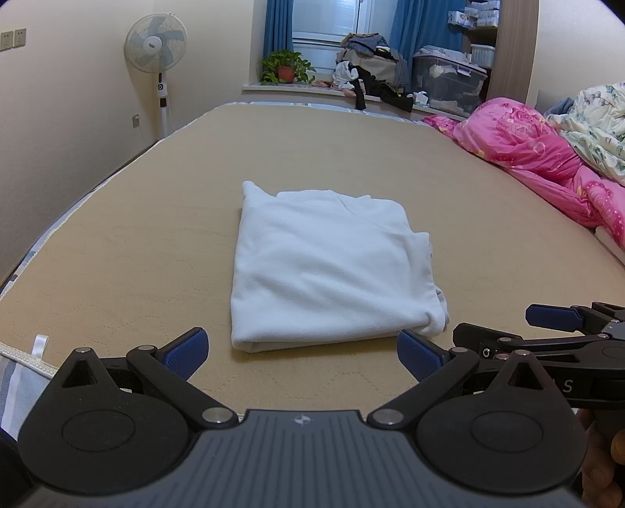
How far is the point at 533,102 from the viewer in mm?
1594

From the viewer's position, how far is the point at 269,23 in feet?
6.230

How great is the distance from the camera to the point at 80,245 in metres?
0.370

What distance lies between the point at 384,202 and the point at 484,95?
7.445 feet

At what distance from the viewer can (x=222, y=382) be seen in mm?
244

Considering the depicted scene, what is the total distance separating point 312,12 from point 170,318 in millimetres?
2869

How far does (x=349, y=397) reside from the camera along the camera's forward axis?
244mm

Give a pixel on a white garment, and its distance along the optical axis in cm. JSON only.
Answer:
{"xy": [328, 265], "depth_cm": 31.1}

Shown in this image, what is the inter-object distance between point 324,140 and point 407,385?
80.1 cm

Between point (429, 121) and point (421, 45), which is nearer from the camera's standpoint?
point (429, 121)

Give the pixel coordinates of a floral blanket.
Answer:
[593,129]

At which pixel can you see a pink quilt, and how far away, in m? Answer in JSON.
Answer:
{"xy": [539, 164], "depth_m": 0.848}

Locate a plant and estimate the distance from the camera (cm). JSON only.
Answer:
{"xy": [286, 61], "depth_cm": 194.7}

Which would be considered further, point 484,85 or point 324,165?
point 484,85

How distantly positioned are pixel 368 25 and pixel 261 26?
39.34 inches

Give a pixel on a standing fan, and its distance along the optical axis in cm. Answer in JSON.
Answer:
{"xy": [156, 50], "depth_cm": 130.9}

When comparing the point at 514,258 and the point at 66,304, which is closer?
the point at 66,304

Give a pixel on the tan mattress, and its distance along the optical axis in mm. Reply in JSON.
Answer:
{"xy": [156, 234], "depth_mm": 408}

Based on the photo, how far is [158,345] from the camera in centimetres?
26.0

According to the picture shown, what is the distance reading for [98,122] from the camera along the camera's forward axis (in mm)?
1302

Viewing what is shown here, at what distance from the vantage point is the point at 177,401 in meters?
0.065

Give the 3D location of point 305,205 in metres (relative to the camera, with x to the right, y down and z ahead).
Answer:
(-0.002, -0.074, 0.382)

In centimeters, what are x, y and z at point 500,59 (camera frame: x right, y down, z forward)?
(151.5, -158.1, 147.6)
